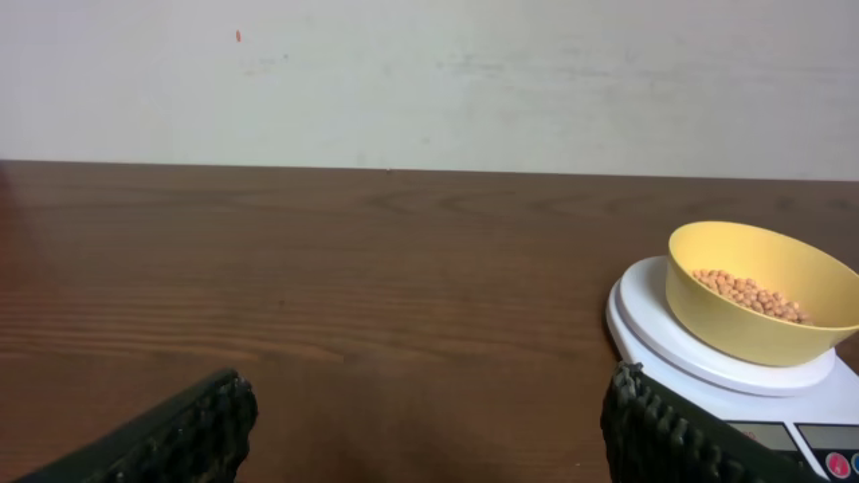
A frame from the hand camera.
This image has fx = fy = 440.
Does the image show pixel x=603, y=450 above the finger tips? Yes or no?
No

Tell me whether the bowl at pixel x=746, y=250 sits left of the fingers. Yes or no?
No

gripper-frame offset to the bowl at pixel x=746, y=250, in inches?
Right: 9.7 inches, then down: 3.3 inches, then forward: 9.2 inches

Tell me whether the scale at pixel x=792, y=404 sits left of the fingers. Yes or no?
No

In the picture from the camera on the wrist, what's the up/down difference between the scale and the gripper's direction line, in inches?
Down: 5.5 inches

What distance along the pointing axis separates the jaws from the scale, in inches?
5.1 inches

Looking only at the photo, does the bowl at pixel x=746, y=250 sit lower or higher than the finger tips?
Higher

